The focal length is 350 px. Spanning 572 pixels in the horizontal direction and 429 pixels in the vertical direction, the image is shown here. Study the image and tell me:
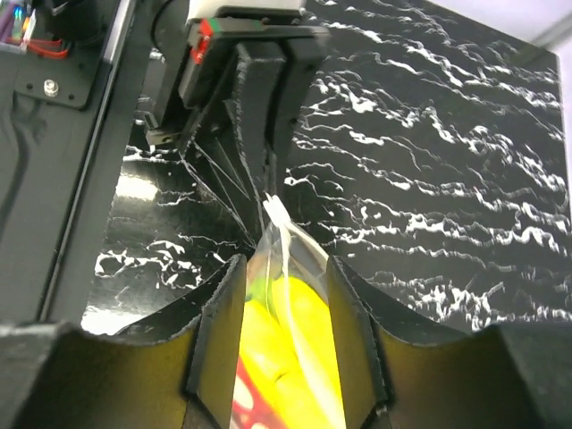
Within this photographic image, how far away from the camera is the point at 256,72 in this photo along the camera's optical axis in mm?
155

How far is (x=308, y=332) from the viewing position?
0.694 feet

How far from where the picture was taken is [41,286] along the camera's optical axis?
0.34 m

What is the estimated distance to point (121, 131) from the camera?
1.309ft

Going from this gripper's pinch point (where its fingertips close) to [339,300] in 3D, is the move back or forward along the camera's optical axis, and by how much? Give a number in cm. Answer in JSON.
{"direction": "back", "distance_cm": 4.1}

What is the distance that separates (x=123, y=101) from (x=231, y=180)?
0.923 feet

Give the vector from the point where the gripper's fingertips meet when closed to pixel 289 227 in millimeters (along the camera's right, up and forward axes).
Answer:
(2, 14, 56)

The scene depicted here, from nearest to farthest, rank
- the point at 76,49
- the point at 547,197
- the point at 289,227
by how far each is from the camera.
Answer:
the point at 289,227, the point at 76,49, the point at 547,197

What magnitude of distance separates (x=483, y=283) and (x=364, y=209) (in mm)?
216

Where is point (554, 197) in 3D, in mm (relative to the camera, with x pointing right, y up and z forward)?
(453, 35, 591)

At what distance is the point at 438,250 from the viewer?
1.626 ft

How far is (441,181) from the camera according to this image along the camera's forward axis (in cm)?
52.3

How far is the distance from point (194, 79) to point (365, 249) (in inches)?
13.73

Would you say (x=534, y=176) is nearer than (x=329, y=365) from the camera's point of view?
No

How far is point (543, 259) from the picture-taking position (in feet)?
1.82

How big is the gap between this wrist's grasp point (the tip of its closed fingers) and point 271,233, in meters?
0.06

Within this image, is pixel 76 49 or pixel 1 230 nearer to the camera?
pixel 1 230

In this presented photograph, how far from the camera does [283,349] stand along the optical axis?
215 mm

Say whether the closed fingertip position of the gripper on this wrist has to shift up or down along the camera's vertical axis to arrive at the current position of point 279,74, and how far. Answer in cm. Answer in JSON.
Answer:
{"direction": "up", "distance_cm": 9.1}

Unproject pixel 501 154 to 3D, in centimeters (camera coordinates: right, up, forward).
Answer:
(35.1, 10.6, 57.3)

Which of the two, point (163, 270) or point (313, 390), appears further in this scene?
point (163, 270)

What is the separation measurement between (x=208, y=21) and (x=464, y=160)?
0.51m

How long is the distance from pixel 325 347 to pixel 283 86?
0.15 m

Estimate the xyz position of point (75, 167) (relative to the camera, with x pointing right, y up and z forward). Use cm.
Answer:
(-23.1, 5.5, 37.4)

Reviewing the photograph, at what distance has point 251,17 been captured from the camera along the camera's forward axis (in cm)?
15.9

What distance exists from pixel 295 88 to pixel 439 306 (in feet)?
1.33

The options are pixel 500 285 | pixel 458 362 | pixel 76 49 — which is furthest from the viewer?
pixel 500 285
